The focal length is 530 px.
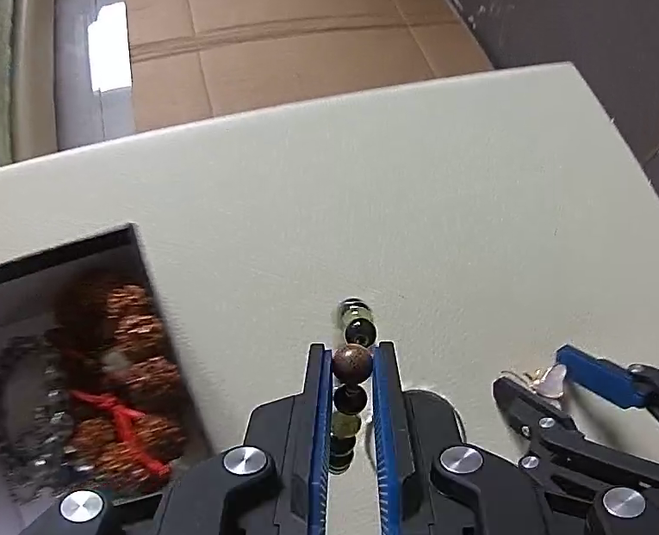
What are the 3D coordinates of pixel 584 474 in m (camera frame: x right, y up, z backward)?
(0.098, -0.082, -0.178)

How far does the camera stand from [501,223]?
1.001ft

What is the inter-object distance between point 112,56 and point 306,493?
975 mm

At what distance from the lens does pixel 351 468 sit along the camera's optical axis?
9.42 inches

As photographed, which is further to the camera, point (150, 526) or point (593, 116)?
point (593, 116)

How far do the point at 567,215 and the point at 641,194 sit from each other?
75mm

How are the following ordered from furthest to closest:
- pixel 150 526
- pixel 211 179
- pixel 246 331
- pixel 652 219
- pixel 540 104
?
1. pixel 540 104
2. pixel 652 219
3. pixel 211 179
4. pixel 246 331
5. pixel 150 526

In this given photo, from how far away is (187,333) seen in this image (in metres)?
0.251

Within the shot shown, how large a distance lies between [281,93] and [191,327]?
71.4 cm

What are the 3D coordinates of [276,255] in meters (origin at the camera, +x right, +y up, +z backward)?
(-0.028, 0.006, -0.275)

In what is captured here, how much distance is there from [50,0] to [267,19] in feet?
1.396

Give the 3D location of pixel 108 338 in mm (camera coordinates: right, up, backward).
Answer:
(-93, -31, -209)

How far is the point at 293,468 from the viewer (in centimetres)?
8.3

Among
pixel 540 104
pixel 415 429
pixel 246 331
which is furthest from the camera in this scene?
pixel 540 104

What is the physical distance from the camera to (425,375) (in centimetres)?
26.3

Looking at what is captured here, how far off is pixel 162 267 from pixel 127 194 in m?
0.048

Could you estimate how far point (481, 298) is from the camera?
28.5 centimetres

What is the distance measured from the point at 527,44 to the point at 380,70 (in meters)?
0.288

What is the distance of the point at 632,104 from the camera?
69.8cm

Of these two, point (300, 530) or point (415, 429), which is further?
point (415, 429)

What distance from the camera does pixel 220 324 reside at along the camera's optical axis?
25.6 centimetres

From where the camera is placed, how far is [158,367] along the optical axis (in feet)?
0.577

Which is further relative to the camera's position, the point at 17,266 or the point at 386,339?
the point at 386,339
